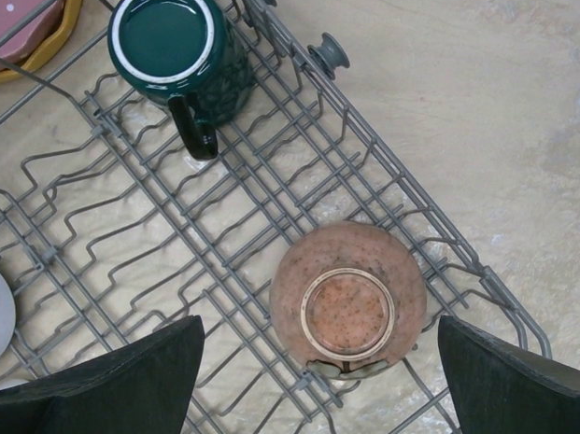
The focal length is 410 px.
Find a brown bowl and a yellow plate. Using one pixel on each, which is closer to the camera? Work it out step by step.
Brown bowl: at (346, 296), depth ~ 28.5 cm
Yellow plate: at (55, 40), depth ~ 35.0 cm
Comparison: 28.5 < 35.0
Closer: brown bowl
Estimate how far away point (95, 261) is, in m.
0.37
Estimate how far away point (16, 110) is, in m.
0.34
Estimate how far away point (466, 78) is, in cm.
35.7
